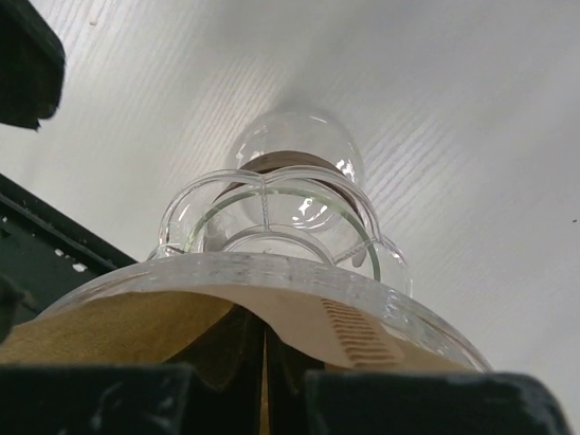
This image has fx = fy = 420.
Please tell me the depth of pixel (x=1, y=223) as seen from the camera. 298 millimetres
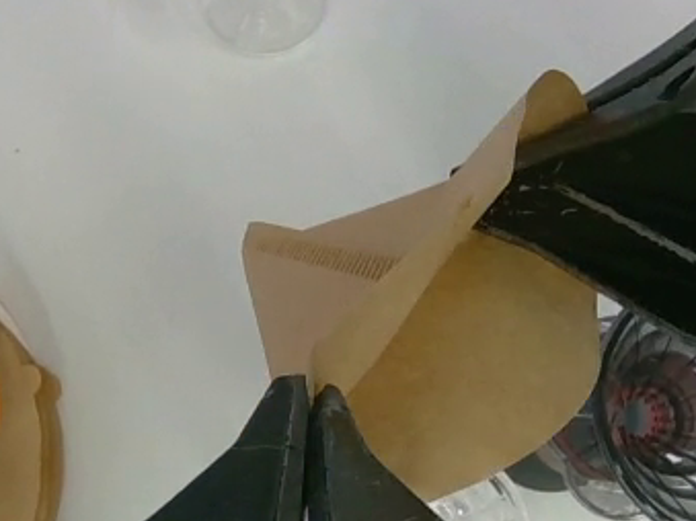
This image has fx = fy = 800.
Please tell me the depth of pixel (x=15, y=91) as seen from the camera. 523 millimetres
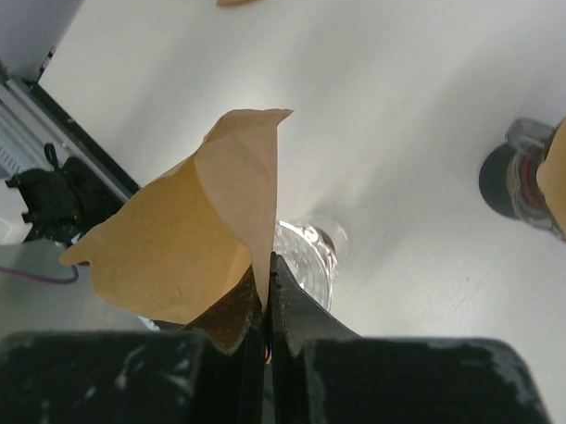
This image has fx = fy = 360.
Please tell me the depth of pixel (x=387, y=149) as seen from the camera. 444 millimetres
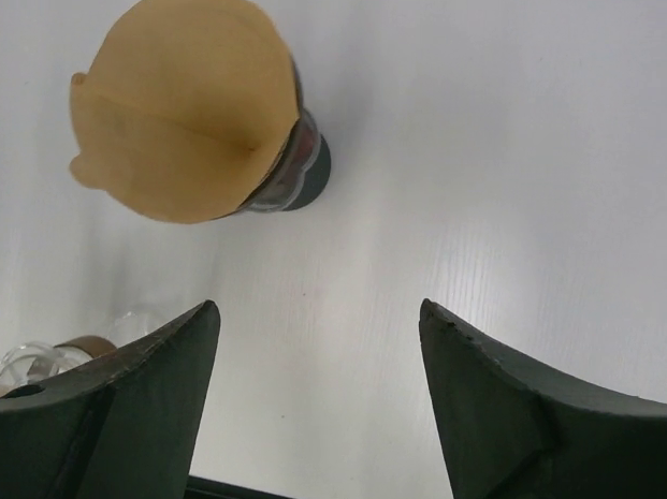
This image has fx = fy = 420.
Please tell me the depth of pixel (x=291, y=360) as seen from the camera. 417 millimetres
